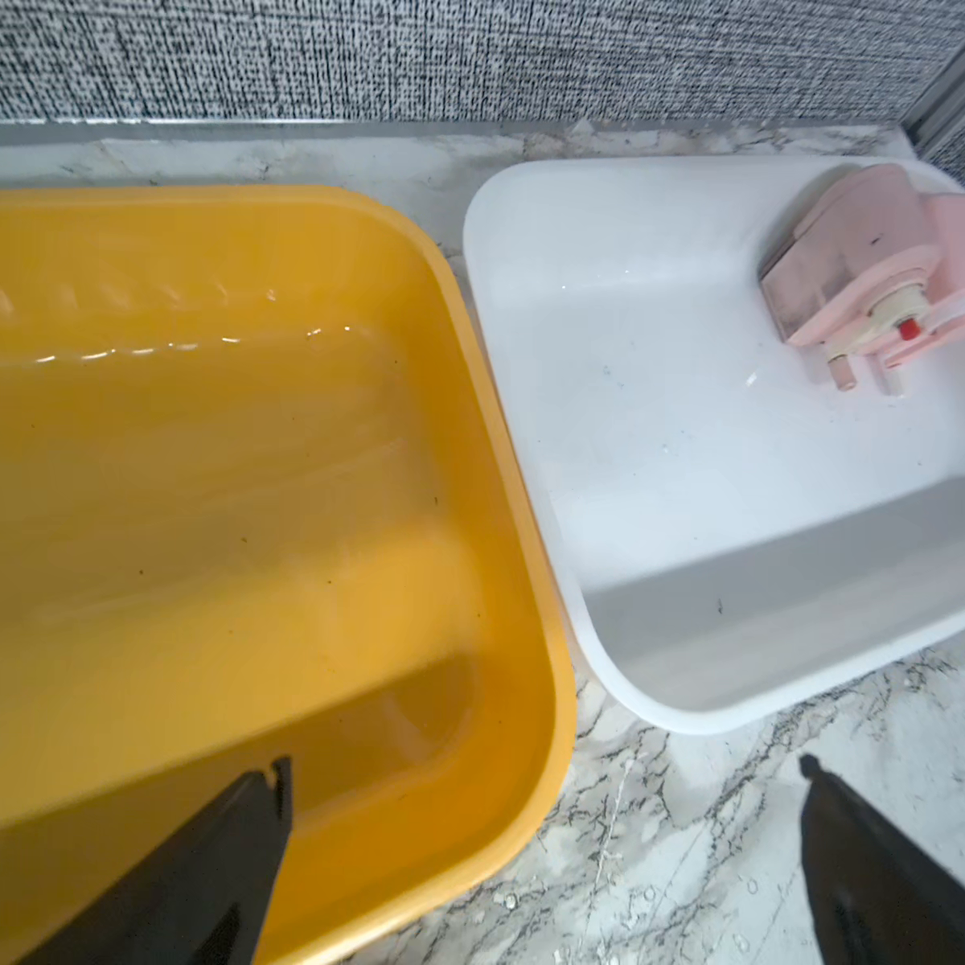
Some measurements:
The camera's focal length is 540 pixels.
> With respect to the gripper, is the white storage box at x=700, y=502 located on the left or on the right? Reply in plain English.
Looks like right.
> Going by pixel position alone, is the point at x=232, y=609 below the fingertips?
No.
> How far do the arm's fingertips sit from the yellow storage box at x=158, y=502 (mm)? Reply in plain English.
Around 210mm to the yellow storage box at x=158, y=502.
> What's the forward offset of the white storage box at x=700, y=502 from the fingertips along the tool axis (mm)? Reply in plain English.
I'd say 205mm.
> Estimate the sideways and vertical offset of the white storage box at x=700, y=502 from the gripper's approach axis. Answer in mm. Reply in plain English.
Shift 96mm to the right and 54mm down.
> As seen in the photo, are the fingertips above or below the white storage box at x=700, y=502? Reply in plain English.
In the photo, the fingertips are below the white storage box at x=700, y=502.
